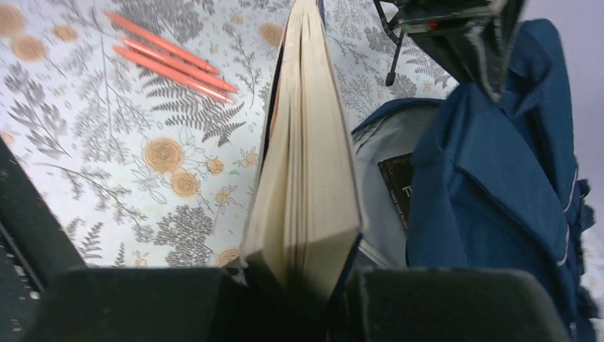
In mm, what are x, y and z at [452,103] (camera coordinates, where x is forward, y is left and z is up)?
(234, -113, 54)

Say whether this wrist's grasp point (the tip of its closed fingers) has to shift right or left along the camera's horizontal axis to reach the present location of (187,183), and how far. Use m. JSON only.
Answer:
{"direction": "left", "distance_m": 0.130}

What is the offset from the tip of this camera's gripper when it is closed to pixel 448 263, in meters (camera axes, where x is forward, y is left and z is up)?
(0.062, -0.100, -0.043)

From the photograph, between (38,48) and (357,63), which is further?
(357,63)

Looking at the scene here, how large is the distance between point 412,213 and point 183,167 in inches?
9.81

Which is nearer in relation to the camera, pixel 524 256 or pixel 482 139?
pixel 482 139

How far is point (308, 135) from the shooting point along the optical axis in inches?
2.62

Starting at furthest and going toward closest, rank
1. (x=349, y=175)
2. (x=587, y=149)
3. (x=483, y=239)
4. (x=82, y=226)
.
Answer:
(x=587, y=149) > (x=82, y=226) > (x=483, y=239) > (x=349, y=175)

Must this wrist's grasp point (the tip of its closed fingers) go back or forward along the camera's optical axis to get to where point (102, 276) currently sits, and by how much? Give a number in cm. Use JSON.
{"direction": "back", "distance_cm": 11.6}

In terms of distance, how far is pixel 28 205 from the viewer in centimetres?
28.3

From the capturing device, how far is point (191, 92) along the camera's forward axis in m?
0.376

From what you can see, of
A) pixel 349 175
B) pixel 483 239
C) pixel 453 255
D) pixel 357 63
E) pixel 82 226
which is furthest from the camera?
pixel 357 63

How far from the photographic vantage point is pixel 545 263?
0.320 metres

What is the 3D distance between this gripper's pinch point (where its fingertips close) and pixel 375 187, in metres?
0.273

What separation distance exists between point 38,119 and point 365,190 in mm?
369

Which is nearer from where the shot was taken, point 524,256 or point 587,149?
point 524,256

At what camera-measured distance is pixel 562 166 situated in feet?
1.023

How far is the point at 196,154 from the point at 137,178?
67 mm

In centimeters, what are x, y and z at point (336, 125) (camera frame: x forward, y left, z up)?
(6.6, -0.7, 1.0)

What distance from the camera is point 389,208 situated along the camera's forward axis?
40.2 centimetres

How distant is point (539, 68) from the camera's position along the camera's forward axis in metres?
0.235

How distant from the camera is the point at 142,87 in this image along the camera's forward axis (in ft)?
1.164

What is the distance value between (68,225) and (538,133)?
451mm

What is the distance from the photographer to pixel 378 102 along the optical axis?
1.600 ft

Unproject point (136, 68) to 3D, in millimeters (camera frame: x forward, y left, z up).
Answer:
(360, 198, 125)

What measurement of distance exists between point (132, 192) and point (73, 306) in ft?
1.073

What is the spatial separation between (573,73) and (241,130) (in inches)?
21.74
